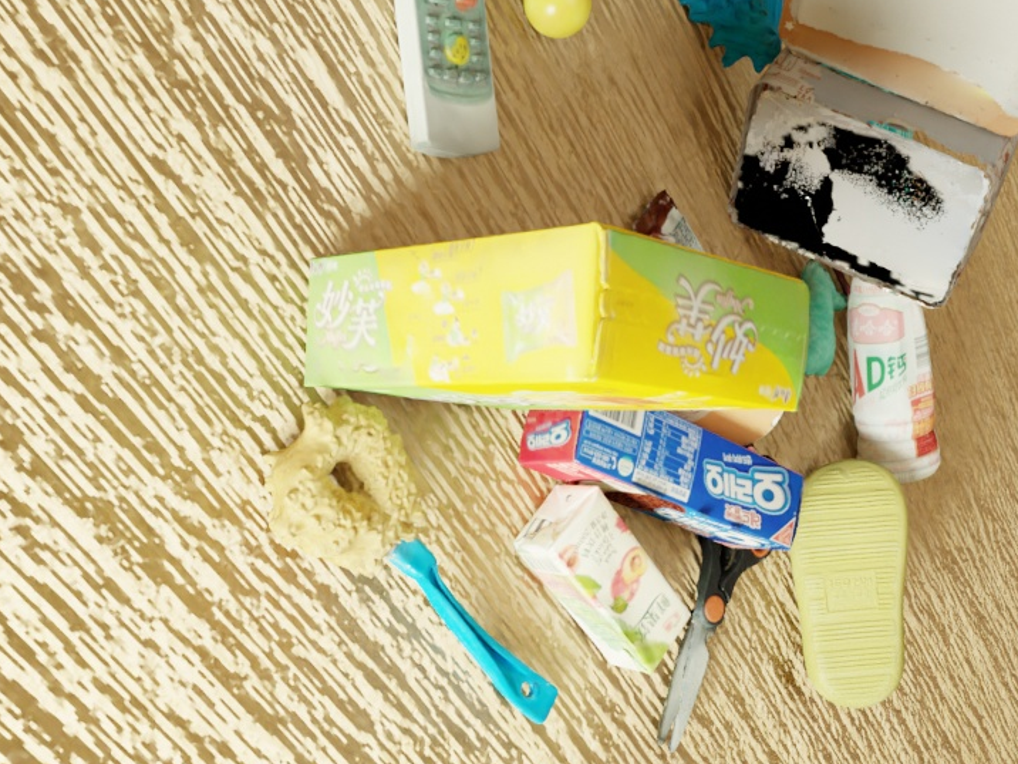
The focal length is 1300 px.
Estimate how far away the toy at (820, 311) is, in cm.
101.5
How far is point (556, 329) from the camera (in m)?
0.621
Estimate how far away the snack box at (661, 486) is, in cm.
83.6
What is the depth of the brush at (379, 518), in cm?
71.0
